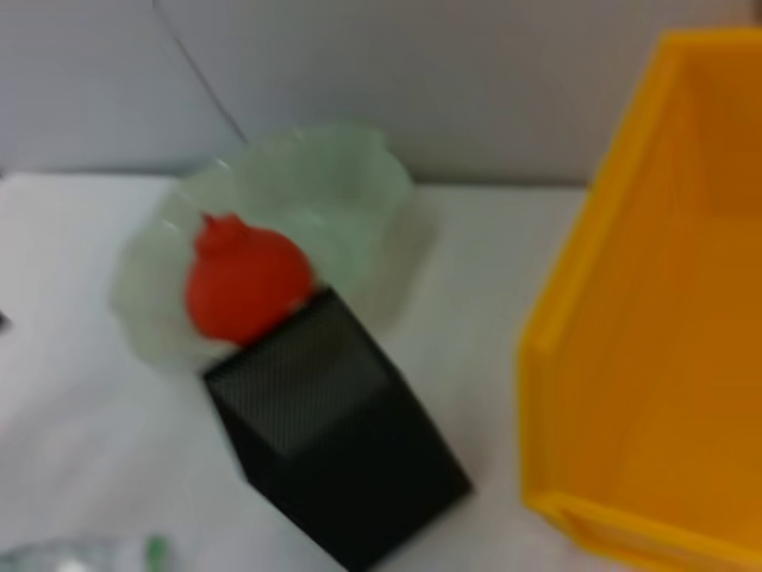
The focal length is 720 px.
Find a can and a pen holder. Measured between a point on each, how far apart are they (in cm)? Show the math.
Can: pixel (668, 358), depth ≈ 36.1 cm
Pen holder: pixel (333, 441), depth ≈ 28.2 cm
Gap in the image plane ≈ 16.2 cm
Depth gap = 36.1 − 28.2 = 7.9 cm
Straight-line distance = √(gap in the image plane² + depth gap²) = √(16.2² + 7.9²) = 18.0 cm
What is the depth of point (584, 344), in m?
0.280
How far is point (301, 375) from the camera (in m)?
0.350
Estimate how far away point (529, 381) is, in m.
0.257
